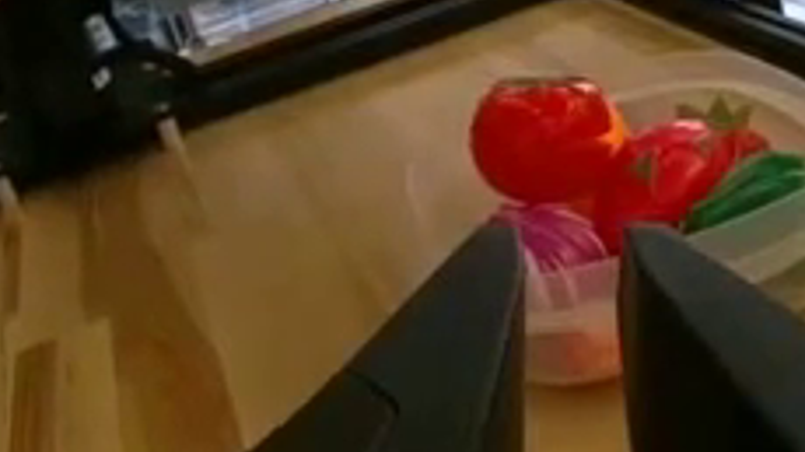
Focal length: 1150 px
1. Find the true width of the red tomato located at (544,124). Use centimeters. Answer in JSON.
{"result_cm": 5.9}
